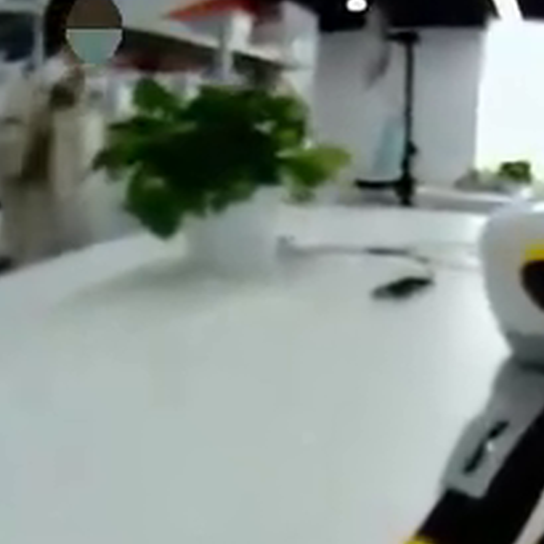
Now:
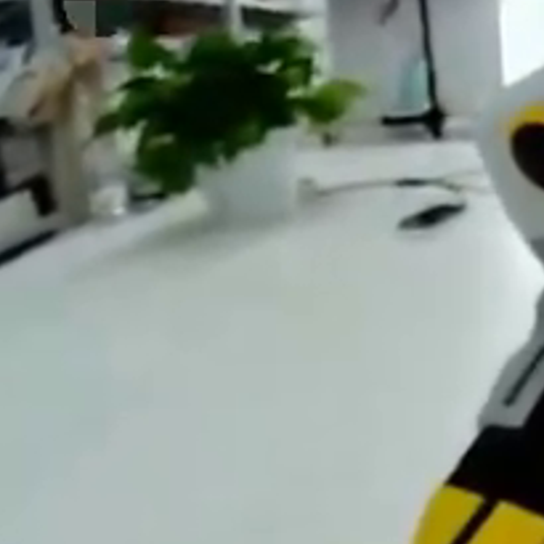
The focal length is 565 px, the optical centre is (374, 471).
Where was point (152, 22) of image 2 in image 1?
[145, 56]
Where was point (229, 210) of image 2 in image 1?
[211, 259]
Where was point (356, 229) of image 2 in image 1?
[331, 293]
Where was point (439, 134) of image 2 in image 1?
[408, 201]
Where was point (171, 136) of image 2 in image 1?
[162, 180]
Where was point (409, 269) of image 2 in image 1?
[379, 338]
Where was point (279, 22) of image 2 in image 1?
[268, 71]
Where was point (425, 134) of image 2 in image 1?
[396, 200]
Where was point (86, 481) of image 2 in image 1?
[82, 504]
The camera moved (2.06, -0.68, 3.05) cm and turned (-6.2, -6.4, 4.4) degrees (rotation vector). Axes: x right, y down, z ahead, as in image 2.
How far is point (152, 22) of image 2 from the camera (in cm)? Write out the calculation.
Match in image 1: (145, 56)
Lens distortion: too large to triangulate
Depth by eye: about 228.6 cm
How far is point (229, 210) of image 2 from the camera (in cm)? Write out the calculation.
Match in image 1: (211, 259)
Lens distortion: too large to triangulate
Depth by eye: about 70.4 cm
